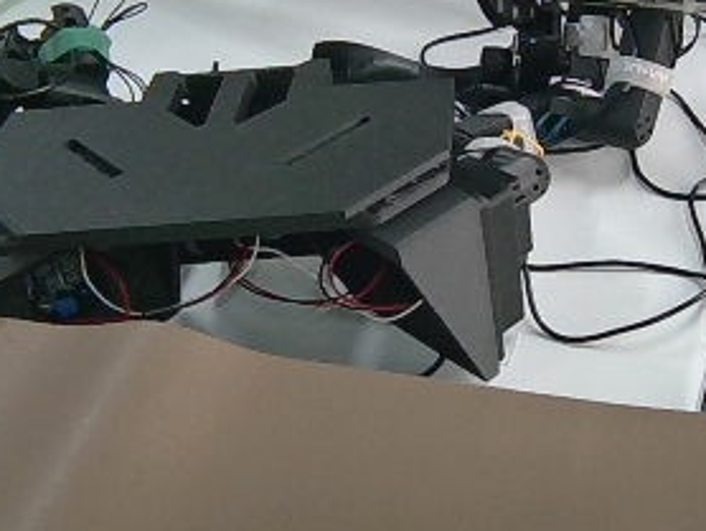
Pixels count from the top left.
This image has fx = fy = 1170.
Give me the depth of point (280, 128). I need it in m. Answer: ~0.604 metres
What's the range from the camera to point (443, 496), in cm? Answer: ~44.7 centimetres
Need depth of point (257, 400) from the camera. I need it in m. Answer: ~0.499 metres
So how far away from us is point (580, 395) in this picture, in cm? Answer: ~60.4 centimetres
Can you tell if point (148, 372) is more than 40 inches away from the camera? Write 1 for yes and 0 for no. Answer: 0
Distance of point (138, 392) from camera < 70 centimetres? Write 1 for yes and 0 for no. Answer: 1
